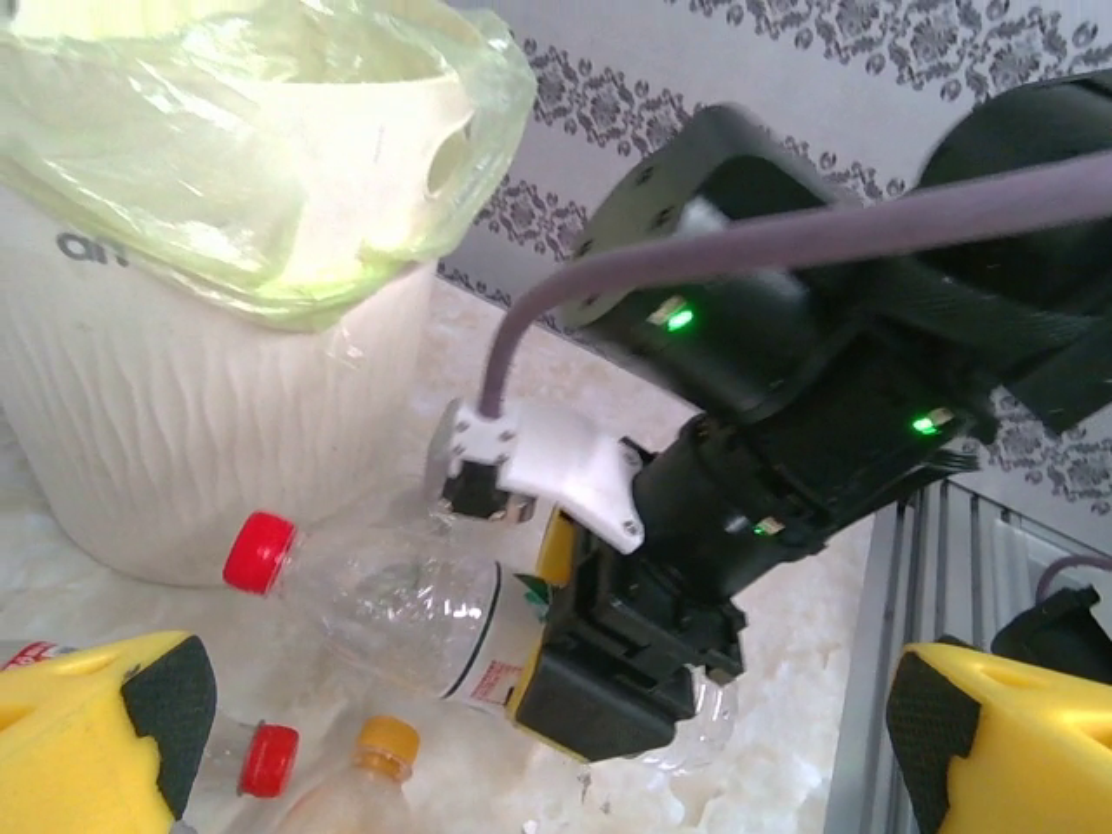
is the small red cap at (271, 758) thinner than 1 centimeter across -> No
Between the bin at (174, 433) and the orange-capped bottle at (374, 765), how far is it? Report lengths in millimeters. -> Approx. 181 millimeters
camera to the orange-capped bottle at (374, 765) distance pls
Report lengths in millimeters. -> Approx. 320 millimeters
